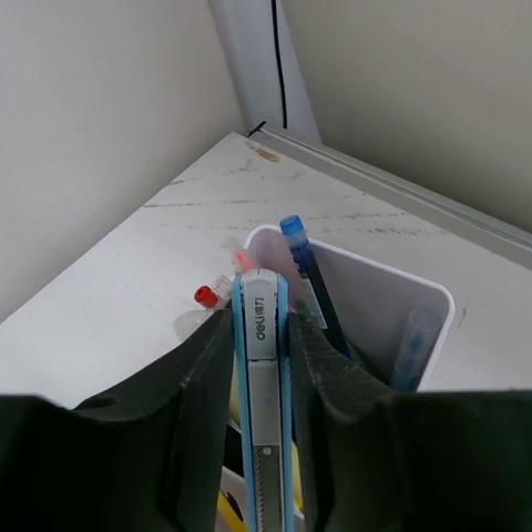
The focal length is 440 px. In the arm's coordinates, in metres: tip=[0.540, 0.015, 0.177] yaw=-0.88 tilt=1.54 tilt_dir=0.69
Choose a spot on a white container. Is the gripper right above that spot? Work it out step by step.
White container: pixel (374, 294)
Where the gripper would land: (259, 319)
Error right in the picture ≈ 0.047 m
Error up in the picture ≈ 0.032 m
Picture right, in the arm's axes = (cos(yaw), sin(yaw)) = (cos(-0.88), sin(-0.88)) = (0.637, -0.771)
Picture up, in the arm's axes = (-sin(yaw), cos(yaw)) = (0.771, 0.637)
Move = error right · picture right + error up · picture up = 0.047 · (0.637, -0.771) + 0.032 · (0.771, 0.637) = (0.055, -0.016) m
New position = tip + move = (0.540, 0.015) + (0.055, -0.016) = (0.595, -0.001) m
Distance to move = √(0.055² + (-0.016)²) = 0.057 m
Lined up (within 0.02 m)? 0.057 ≥ 0.02, so no
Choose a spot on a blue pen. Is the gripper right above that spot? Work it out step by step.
Blue pen: pixel (292, 226)
Where the gripper would land: (259, 319)
Error right in the picture ≈ 0.012 m
Error up in the picture ≈ 0.049 m
Picture right, in the arm's axes = (cos(yaw), sin(yaw)) = (cos(-0.88), sin(-0.88)) = (0.637, -0.771)
Picture up, in the arm's axes = (-sin(yaw), cos(yaw)) = (0.771, 0.637)
Move = error right · picture right + error up · picture up = 0.012 · (0.637, -0.771) + 0.049 · (0.771, 0.637) = (0.045, 0.022) m
New position = tip + move = (0.540, 0.015) + (0.045, 0.022) = (0.585, 0.037) m
Distance to move = √(0.045² + 0.022²) = 0.050 m
Lined up (within 0.02 m)? 0.050 ≥ 0.02, so no
